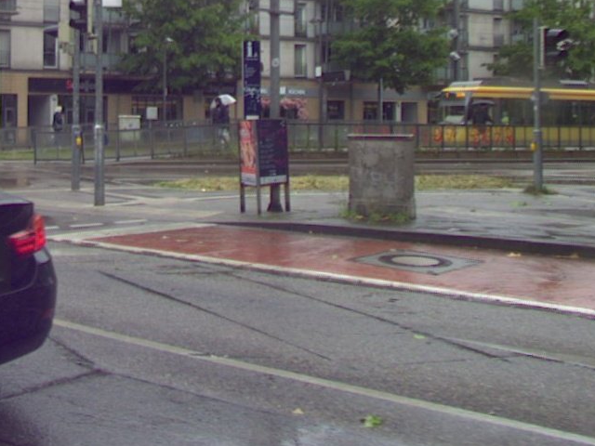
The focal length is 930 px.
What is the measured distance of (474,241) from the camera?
10904 mm

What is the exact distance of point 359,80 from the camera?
60.0 metres

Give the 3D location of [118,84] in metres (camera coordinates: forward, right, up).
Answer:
(55.27, -10.65, 8.02)

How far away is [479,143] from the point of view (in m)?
36.9

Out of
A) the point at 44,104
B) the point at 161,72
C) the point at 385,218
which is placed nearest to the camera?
the point at 385,218

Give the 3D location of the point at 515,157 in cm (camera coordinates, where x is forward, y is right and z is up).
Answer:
(3782, 790, 253)

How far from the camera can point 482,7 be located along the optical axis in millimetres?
73392

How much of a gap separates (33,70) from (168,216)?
41601mm

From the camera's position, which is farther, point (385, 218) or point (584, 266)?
point (385, 218)

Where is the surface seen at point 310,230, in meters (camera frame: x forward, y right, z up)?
(11.63, 0.12, -0.08)

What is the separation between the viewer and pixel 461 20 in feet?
239

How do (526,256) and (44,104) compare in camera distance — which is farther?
(44,104)

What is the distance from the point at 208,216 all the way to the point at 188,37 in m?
37.2

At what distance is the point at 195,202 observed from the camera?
15787 mm

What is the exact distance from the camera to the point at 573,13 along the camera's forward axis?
70.5 m

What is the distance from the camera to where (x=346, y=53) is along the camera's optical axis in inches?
2303

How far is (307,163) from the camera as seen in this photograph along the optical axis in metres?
32.0

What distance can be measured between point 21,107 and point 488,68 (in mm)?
37678

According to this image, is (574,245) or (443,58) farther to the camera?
(443,58)

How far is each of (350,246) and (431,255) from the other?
1012mm

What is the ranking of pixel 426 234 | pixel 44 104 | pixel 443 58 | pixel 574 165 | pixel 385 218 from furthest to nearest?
pixel 443 58 → pixel 44 104 → pixel 574 165 → pixel 385 218 → pixel 426 234

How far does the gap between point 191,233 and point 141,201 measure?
4.61m

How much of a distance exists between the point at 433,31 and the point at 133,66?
89.7 ft
